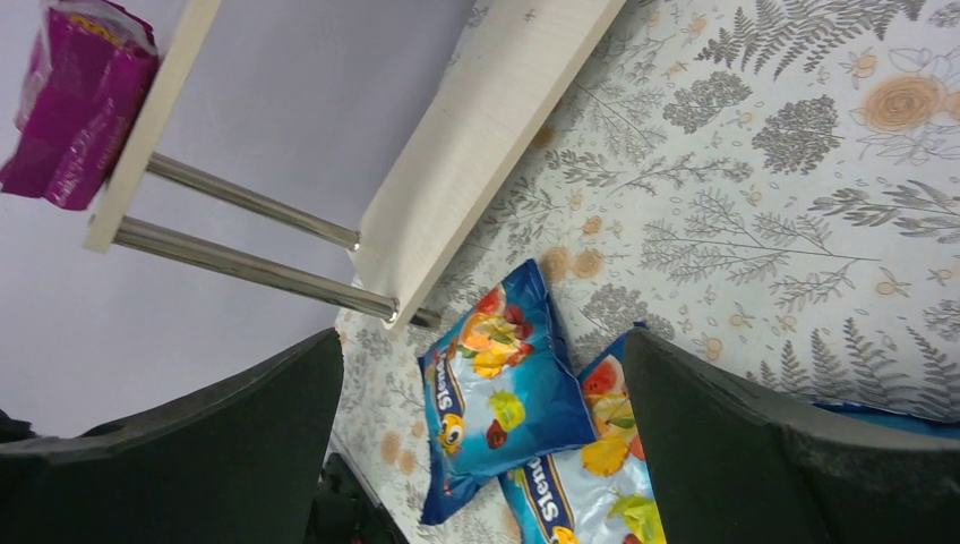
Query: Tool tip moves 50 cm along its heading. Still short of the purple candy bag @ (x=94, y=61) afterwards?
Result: no
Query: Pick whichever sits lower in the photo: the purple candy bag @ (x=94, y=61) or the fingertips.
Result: the fingertips
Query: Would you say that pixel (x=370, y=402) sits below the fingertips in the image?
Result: yes
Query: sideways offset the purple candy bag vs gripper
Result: left by 25.5 cm
